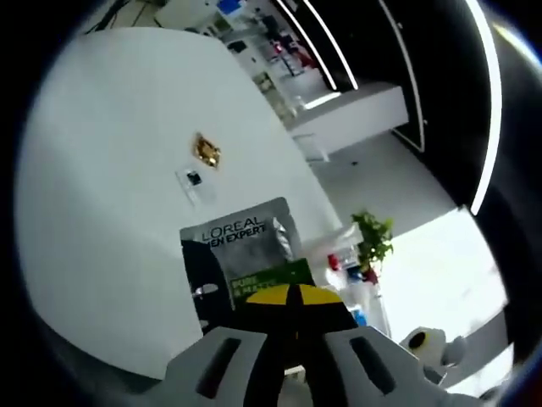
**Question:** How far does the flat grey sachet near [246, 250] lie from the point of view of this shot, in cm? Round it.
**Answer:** about 14 cm

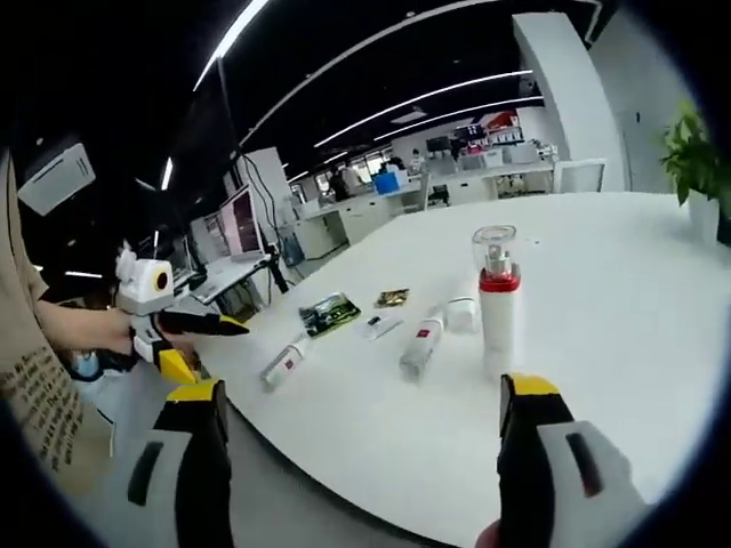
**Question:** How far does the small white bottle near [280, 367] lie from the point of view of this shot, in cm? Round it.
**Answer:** about 36 cm

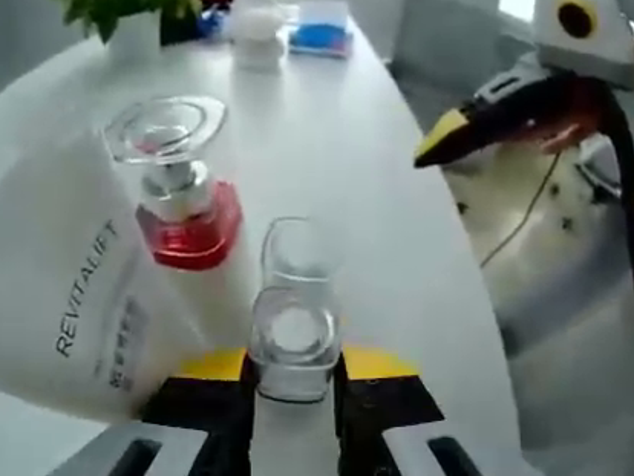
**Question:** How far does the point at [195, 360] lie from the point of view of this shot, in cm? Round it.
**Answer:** about 10 cm

